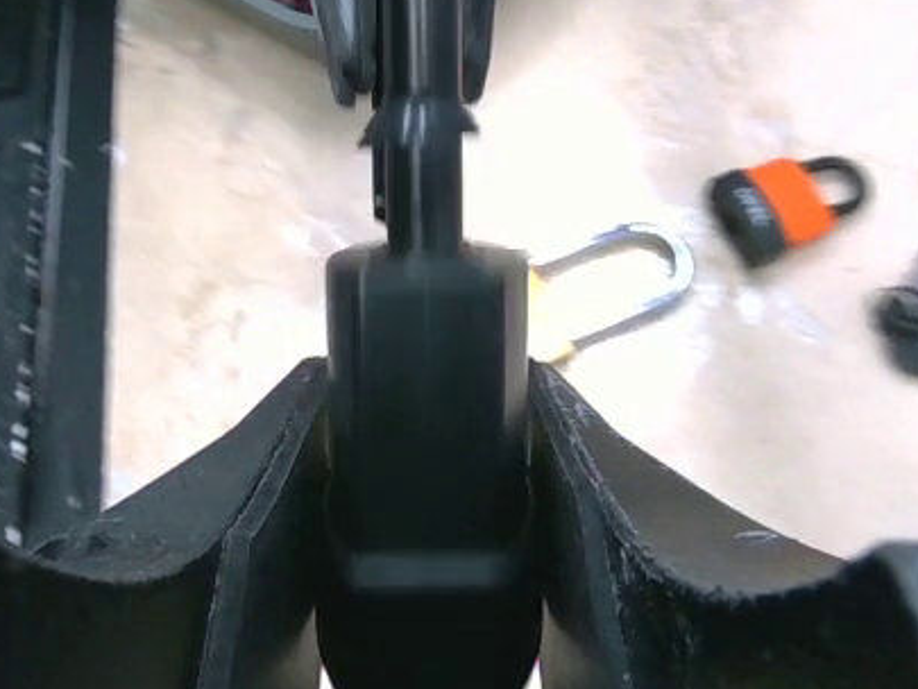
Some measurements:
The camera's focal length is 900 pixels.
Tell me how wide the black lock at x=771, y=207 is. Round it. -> 0.04 meters
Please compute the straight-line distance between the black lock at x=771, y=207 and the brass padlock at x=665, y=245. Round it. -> 0.05 meters
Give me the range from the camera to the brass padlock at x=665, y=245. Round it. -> 0.43 meters
